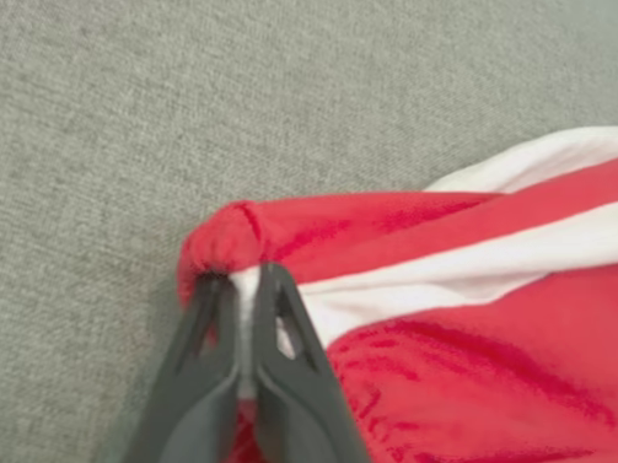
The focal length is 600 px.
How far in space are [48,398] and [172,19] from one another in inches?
3.69

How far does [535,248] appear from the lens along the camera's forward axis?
0.161 m

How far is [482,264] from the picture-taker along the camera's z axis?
0.490 ft

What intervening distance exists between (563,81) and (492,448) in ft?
0.532

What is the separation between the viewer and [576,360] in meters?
0.163

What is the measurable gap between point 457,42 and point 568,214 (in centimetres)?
7.5

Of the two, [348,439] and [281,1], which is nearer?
[348,439]

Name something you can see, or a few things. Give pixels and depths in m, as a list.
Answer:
- garment (611, 404): 0.165 m

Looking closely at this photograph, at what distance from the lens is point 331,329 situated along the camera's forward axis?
0.398 feet

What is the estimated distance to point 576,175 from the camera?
185 millimetres

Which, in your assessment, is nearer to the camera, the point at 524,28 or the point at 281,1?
the point at 281,1

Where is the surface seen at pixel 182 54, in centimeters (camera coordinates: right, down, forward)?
(-3.0, -4.2, 14.0)

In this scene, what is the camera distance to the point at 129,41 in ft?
0.437

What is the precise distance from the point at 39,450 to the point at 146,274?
1.46 inches

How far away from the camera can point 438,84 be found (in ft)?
0.636

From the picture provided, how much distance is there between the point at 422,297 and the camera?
0.140m

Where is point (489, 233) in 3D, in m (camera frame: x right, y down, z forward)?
(0.044, 0.001, 0.155)

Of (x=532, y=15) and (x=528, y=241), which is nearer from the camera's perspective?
(x=528, y=241)
